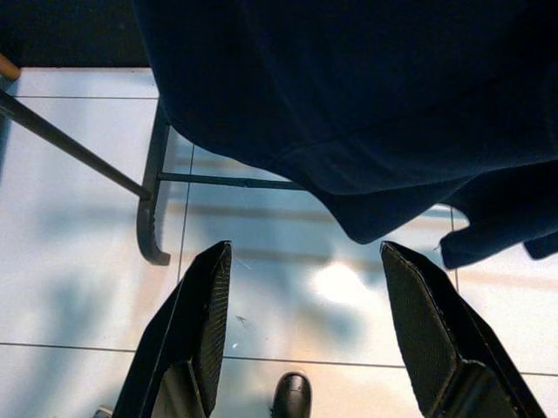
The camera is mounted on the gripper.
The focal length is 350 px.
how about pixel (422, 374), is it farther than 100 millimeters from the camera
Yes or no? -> No
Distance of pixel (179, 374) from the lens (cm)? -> ~6.8 centimeters
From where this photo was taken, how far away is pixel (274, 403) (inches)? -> ~25.0 inches
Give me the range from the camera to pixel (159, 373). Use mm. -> ~66 millimeters
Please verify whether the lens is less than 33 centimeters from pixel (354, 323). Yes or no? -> No
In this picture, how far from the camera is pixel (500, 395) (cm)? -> ~6.5 centimeters
